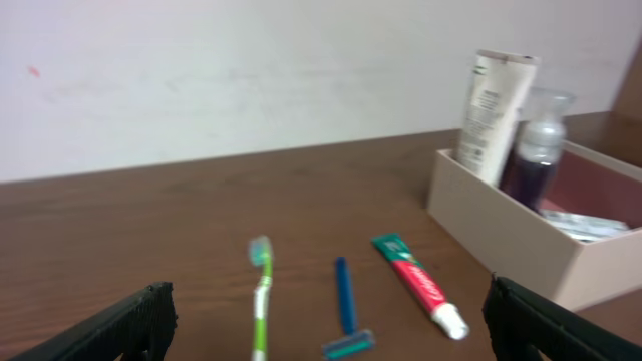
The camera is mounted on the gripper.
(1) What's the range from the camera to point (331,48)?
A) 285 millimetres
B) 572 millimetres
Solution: B) 572 millimetres
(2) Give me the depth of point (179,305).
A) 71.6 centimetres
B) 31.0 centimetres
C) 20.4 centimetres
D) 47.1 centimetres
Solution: B) 31.0 centimetres
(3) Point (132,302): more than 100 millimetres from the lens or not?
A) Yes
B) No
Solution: B) No
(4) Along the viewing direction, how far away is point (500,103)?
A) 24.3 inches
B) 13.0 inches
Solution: B) 13.0 inches
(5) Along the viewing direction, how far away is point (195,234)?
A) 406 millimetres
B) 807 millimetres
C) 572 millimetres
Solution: A) 406 millimetres
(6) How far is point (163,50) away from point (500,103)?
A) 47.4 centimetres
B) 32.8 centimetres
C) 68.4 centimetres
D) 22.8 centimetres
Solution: A) 47.4 centimetres
